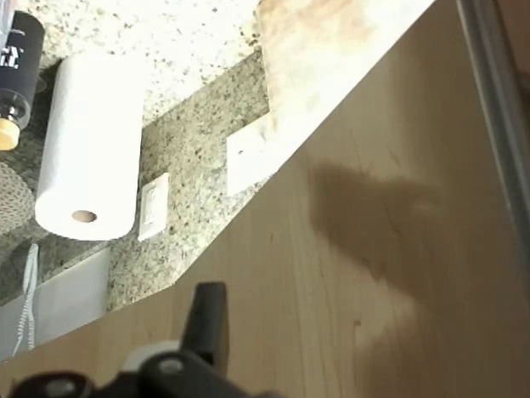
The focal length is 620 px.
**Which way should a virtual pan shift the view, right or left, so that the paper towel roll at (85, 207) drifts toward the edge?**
Right.

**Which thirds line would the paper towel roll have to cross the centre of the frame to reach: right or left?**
Right.

